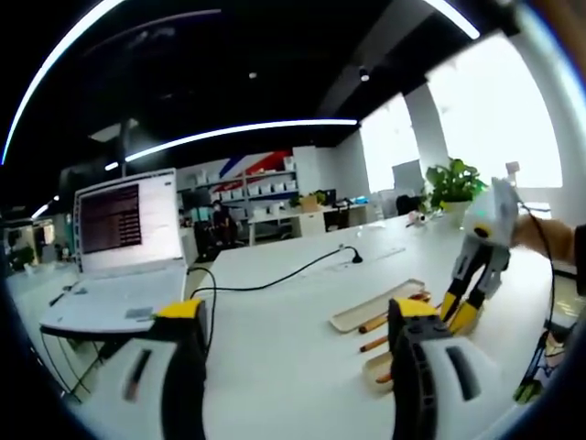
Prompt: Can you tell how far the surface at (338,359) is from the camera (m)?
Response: 0.2m

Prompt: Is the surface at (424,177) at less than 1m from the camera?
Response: no

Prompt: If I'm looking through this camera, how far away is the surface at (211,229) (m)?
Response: 4.1m

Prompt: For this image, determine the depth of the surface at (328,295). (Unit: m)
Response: 0.4m

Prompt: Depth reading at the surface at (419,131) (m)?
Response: 2.4m

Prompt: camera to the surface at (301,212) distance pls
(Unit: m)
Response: 3.1m

